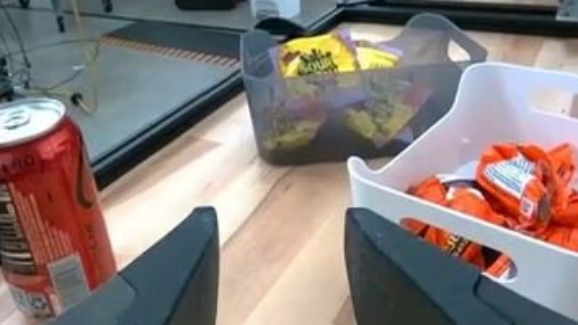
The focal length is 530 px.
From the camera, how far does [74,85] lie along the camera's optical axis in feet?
9.941

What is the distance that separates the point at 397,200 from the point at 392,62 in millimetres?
266

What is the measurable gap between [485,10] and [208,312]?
0.764m

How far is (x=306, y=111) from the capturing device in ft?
1.387

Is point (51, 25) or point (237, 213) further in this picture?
point (51, 25)

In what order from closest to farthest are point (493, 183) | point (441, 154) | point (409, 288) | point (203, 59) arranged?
1. point (409, 288)
2. point (493, 183)
3. point (441, 154)
4. point (203, 59)

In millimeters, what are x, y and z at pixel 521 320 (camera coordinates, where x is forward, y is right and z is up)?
(66, 27, -19)

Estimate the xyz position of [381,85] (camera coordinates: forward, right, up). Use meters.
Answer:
(0.415, 0.070, 0.060)

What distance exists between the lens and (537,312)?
6.8 cm

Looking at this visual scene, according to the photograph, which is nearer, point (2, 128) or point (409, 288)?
point (409, 288)

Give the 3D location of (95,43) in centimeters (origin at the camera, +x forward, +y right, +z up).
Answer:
(368.5, -140.8, 86.6)

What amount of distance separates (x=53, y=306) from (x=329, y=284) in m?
0.163

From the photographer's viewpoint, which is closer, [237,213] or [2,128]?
[2,128]

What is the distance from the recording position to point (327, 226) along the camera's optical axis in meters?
0.380

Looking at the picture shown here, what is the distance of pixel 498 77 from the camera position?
403mm

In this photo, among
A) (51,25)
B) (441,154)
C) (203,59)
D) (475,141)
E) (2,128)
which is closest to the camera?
(2,128)

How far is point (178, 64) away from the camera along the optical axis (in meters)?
3.202

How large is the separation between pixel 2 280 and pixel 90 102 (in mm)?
2638

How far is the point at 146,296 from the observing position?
6.7 cm

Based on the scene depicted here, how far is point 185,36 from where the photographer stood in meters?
3.642

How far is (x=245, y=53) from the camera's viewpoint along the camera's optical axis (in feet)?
1.622

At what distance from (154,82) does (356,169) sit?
2823mm
